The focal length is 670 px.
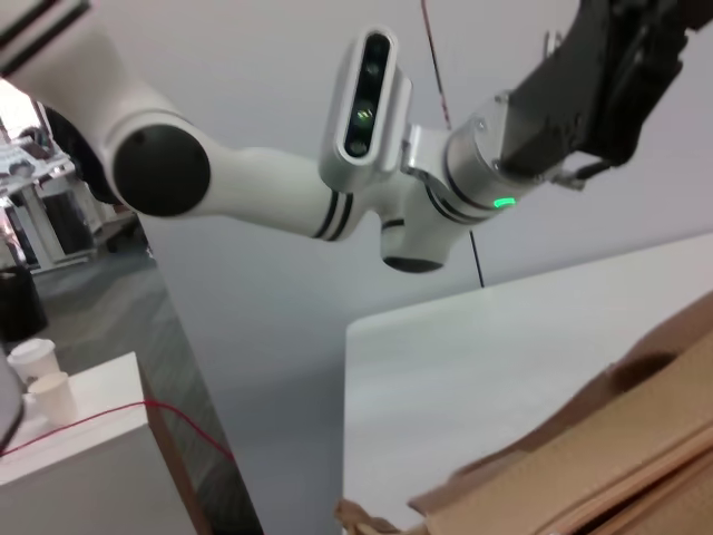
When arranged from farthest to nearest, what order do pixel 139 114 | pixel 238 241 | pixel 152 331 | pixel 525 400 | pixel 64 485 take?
pixel 152 331 → pixel 64 485 → pixel 238 241 → pixel 525 400 → pixel 139 114

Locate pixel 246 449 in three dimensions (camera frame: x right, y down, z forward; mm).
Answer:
(-168, 258, 968)

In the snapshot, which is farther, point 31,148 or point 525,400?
point 31,148

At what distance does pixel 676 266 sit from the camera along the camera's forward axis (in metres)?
0.782

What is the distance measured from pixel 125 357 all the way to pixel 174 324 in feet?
5.413

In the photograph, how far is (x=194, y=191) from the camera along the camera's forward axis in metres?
0.446

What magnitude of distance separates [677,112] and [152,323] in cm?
287.3

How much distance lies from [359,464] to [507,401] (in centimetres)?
14.7

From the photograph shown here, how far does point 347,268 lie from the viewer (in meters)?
0.857

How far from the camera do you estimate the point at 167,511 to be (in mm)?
1319

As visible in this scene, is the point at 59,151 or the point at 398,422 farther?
the point at 59,151

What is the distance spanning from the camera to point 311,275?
2.820ft

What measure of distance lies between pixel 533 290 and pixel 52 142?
14.145 ft

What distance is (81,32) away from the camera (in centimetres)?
43.3

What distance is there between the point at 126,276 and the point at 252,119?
3.595 m

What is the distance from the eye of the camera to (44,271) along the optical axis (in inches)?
184.95

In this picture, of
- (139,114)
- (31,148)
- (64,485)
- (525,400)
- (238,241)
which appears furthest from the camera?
(31,148)

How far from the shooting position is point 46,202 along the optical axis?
15.215ft

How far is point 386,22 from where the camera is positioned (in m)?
0.757

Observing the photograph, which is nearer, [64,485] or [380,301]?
[380,301]

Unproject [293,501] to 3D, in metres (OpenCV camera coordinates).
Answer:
(-0.104, 0.342, 1.002)

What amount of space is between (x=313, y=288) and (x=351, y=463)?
314mm

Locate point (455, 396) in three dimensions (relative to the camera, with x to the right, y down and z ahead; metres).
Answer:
(0.088, 0.122, 0.650)
